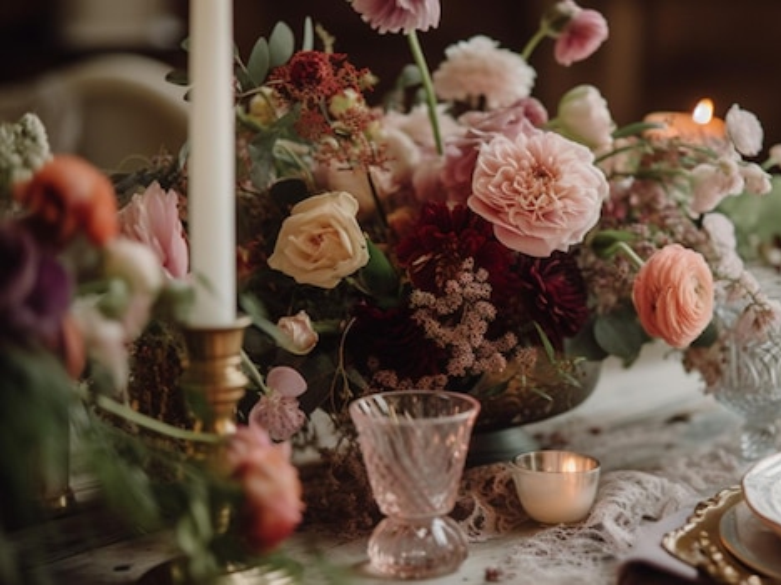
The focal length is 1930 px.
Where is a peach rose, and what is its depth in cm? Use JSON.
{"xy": [538, 192], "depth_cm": 131.4}
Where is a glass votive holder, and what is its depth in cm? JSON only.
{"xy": [556, 484], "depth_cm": 130.6}
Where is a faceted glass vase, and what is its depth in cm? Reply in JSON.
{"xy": [773, 364], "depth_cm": 144.7}
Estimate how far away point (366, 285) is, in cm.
135.0
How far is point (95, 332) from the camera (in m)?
1.055
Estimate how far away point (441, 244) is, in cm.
132.6
